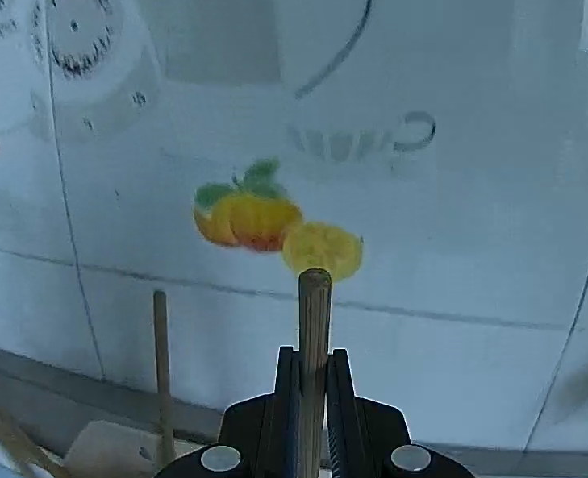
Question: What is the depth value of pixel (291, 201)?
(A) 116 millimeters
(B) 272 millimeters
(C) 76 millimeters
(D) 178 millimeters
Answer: B

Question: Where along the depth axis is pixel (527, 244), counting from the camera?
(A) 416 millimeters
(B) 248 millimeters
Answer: B

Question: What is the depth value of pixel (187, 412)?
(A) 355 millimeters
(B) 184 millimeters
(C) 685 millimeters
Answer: A

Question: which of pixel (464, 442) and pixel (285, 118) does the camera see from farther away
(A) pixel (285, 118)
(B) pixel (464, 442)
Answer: B

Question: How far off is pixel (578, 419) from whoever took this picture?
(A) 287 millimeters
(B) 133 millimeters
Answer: A

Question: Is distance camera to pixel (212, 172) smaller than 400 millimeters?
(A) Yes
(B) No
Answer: A

